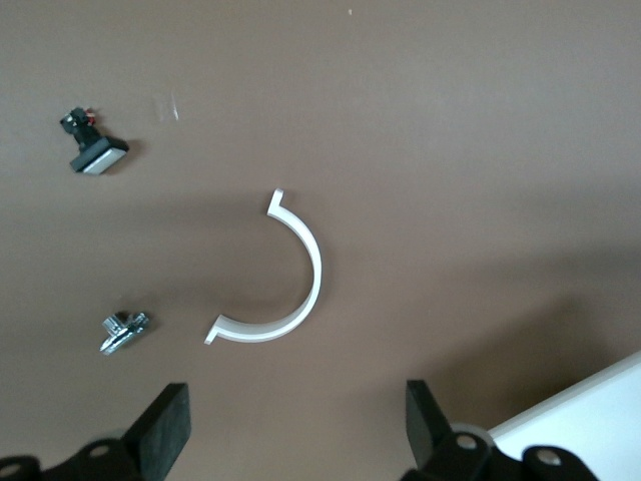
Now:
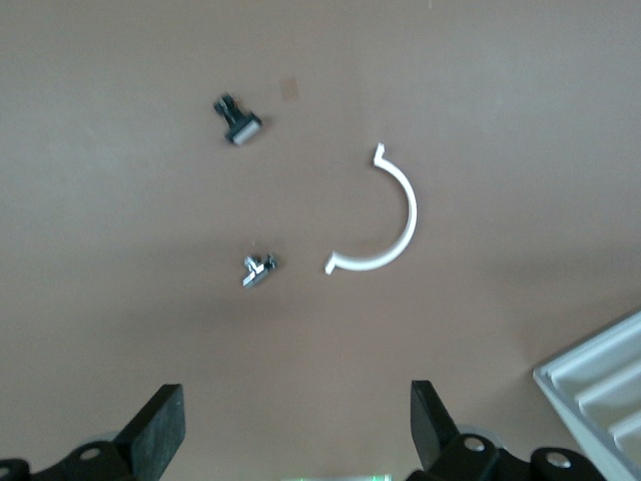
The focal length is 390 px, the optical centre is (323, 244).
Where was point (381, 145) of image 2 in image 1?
[278, 191]
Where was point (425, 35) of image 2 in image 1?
[341, 53]
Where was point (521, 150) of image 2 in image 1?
[455, 208]
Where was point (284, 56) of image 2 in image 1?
[157, 64]
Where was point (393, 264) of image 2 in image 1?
[291, 334]
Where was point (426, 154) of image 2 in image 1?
[337, 204]
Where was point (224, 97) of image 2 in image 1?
[75, 113]
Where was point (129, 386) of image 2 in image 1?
out of view
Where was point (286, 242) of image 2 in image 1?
[159, 299]
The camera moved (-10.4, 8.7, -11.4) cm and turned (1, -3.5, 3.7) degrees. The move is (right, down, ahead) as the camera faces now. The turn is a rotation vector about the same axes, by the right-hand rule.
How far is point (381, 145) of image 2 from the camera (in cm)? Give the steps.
In image 1: (278, 191)
Lens distortion: small
Without the rotation = (278, 191) rotated by (-1, 3.5, -3.7) degrees = (299, 200)
Shift in x = 299 - 381 = -82 px
Pixels from centre = 299 - 323 = -24 px
Depth = (focal length * move right - pixels from centre * move ahead) / shift = (390 * (-10.4) - (-24) * (-11.4)) / (-82) = (-4056 - 273.6) / (-82) = -4329.6 / (-82) = 52.8 cm
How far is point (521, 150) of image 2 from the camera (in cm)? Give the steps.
In image 1: (455, 208)
Lens distortion: small
Without the rotation = (455, 208) rotated by (-1, 3.5, -3.7) degrees = (479, 205)
Shift in y = 205 - 150 = 55 px
Pixels from centre = 205 - 244 = -39 px
Depth = (focal length * move down - pixels from centre * move ahead) / shift = (390 * 8.7 - (-39) * (-11.4)) / 55 = (3393 - 444.6) / 55 = 2948.4 / 55 = 53.6 cm
